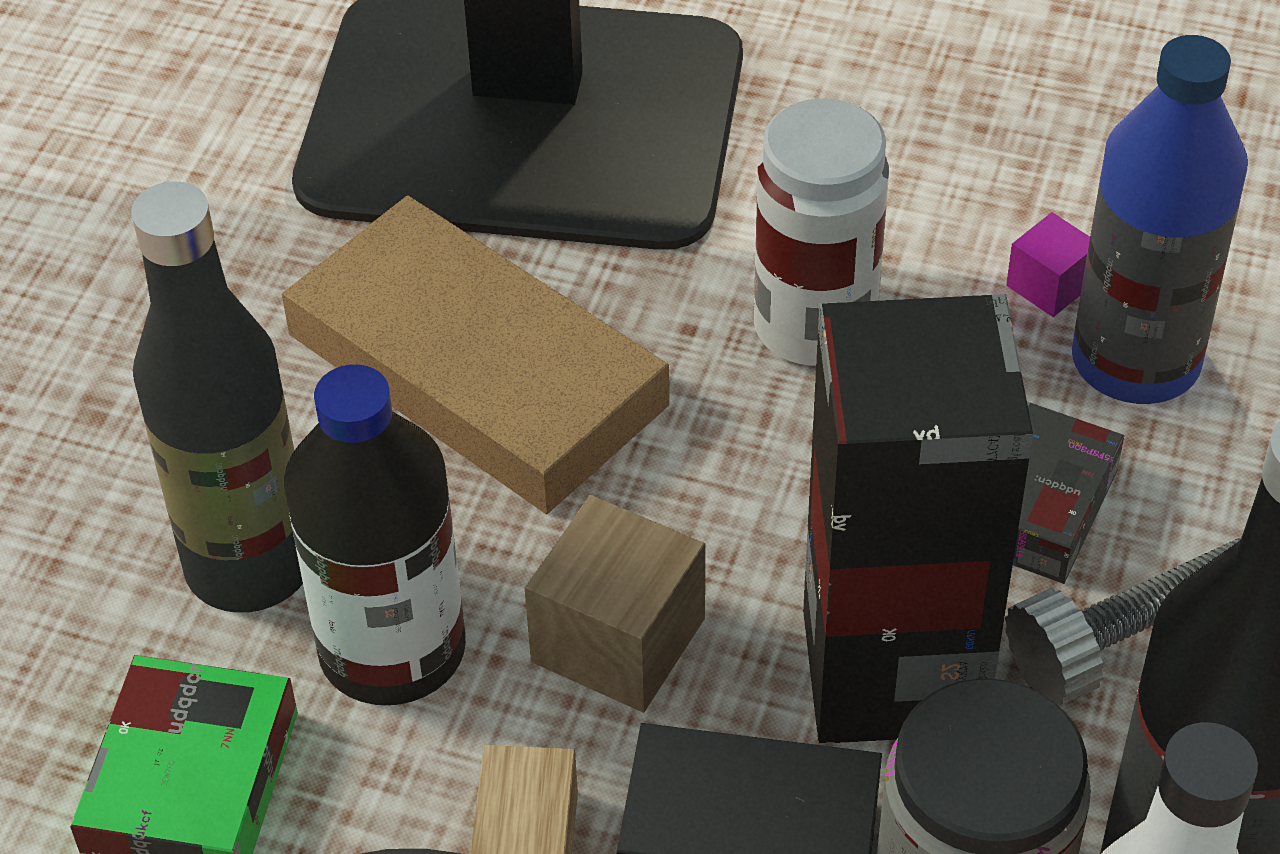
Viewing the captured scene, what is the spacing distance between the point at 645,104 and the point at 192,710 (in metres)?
0.436

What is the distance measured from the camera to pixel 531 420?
3.970ft

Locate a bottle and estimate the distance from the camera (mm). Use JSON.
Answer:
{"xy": [375, 544], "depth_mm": 1059}

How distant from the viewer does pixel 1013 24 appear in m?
1.424

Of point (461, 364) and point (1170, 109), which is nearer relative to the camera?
point (1170, 109)

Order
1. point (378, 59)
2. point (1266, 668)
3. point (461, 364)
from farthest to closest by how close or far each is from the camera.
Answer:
point (378, 59) → point (461, 364) → point (1266, 668)

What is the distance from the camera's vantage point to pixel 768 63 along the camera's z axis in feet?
4.617

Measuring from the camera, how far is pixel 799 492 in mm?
1221

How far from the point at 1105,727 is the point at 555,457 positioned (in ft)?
0.902

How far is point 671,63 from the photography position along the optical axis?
1394mm

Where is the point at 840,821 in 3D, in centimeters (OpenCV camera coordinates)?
(8.1, 16.0, 106.0)

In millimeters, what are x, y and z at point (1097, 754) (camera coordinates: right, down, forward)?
(198, 141, 1127)

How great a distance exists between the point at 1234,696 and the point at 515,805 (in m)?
0.313

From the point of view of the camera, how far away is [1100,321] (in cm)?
122.4

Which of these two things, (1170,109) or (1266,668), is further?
(1170,109)

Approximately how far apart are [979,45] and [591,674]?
0.463 m

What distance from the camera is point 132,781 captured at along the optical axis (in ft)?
3.585

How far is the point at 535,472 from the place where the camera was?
1.195 metres
